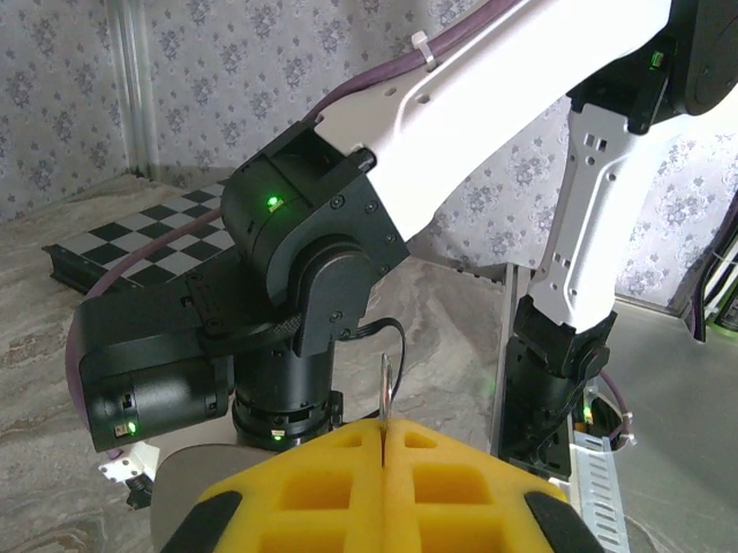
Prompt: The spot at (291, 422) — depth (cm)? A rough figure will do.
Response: 24 centimeters.

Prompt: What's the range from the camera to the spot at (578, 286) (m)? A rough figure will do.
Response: 0.39 meters.

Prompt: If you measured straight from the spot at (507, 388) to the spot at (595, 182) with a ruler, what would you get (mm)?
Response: 263 millimeters.

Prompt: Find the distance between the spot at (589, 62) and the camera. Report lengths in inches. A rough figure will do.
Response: 9 inches.

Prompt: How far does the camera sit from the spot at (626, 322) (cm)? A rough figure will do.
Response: 69 centimeters.

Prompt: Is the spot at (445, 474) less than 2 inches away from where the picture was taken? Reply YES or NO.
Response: NO.

